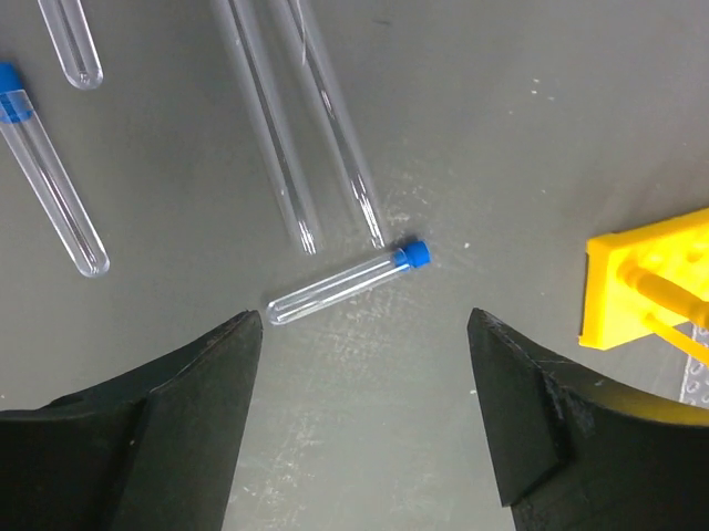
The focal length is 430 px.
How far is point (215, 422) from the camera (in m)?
0.106
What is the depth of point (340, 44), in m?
0.182
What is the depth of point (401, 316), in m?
0.245
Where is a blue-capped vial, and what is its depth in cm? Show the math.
Position in the image: (20, 126)
Endpoints: (28, 180), (61, 163)
Span in pixels = √((61 - 28)² + (180 - 163)²) = 37 px
Real span ≈ 1.4 cm
Depth = focal length × real span / span in pixels = 430 × 1.4 / 37 = 16.3 cm
